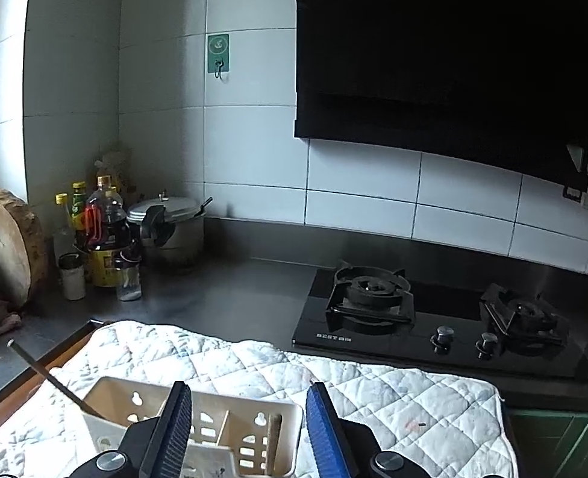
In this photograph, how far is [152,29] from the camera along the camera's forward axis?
40.47 inches

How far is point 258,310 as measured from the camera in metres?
0.818

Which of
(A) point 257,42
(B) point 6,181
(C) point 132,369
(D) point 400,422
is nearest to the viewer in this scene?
(D) point 400,422

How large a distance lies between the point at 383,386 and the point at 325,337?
0.671ft

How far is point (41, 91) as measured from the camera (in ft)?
2.503

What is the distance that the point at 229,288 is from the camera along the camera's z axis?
0.921 m

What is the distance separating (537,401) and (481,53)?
2.717ft

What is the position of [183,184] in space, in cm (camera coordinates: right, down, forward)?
(-34.9, -18.3, 115.4)

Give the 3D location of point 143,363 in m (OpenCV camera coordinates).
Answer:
(-0.245, 0.199, 0.544)

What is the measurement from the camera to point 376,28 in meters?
0.845

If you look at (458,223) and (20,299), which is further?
(458,223)

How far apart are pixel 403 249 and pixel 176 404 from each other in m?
1.023

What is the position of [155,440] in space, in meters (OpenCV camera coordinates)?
(-0.034, 0.050, 0.078)

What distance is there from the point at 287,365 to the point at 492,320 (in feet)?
1.939

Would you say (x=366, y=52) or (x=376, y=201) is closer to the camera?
(x=366, y=52)

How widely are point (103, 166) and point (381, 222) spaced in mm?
851

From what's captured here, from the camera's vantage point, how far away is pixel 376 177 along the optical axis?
3.421 ft

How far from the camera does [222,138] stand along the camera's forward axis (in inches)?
43.05

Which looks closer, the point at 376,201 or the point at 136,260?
the point at 136,260

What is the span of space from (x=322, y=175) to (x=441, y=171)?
1.148 ft

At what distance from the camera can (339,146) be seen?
1040 mm

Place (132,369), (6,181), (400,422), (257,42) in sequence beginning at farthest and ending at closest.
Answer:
(257,42), (6,181), (132,369), (400,422)

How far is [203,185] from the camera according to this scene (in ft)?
3.756
